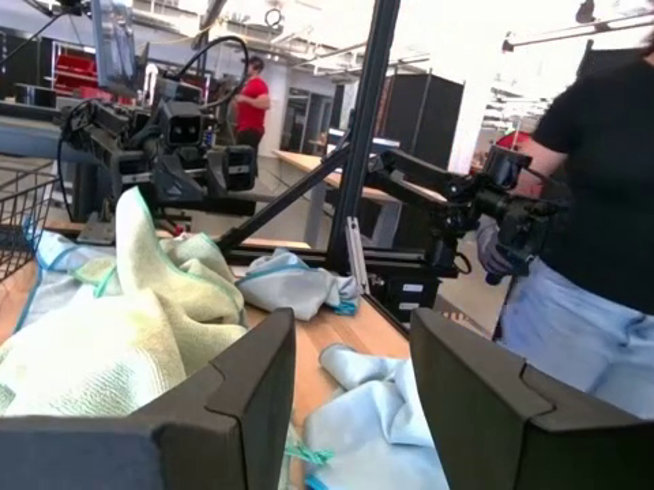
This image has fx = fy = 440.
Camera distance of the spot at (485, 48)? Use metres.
4.735 metres

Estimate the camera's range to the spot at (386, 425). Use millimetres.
385 millimetres

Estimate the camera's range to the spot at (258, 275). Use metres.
0.617 metres

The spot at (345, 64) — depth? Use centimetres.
484.4 centimetres

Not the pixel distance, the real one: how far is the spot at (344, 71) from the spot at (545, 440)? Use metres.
5.181 metres

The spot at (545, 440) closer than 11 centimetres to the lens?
Yes

